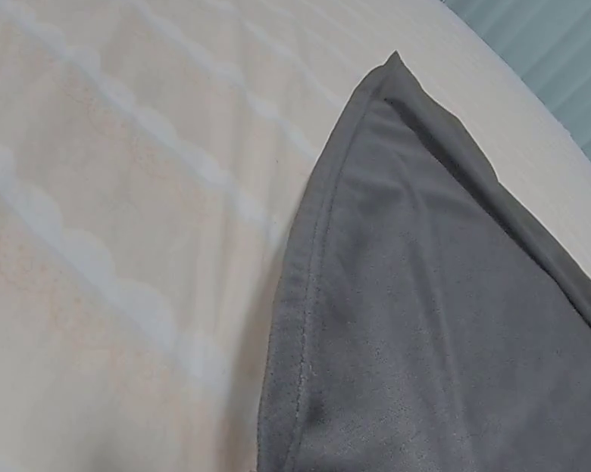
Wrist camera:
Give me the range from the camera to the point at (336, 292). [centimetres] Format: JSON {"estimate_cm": 17.8}
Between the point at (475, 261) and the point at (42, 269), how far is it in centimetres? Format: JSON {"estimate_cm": 26.4}
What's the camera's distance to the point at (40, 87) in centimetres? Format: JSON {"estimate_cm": 16.2}
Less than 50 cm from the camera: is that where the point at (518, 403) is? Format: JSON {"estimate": true}
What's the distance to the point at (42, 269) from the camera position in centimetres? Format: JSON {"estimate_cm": 12.2}
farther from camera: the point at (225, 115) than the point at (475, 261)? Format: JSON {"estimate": false}
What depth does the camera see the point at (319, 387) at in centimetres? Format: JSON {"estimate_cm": 14.4}
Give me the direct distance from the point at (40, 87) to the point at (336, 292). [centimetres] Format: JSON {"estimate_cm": 17.1}
